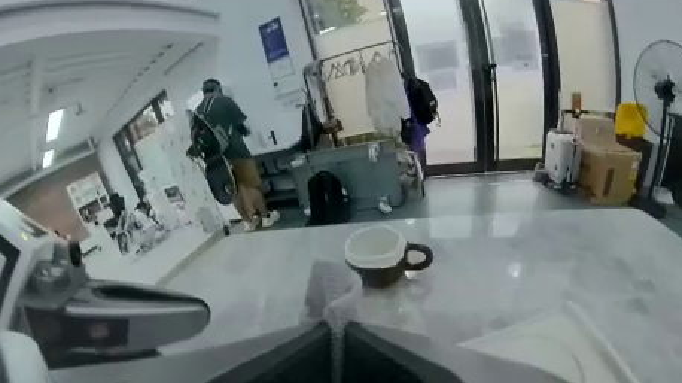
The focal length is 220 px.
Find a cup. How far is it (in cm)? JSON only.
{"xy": [374, 263], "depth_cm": 30.4}
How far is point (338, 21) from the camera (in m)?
2.012
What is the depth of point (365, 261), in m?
0.310
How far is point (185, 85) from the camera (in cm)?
260.3
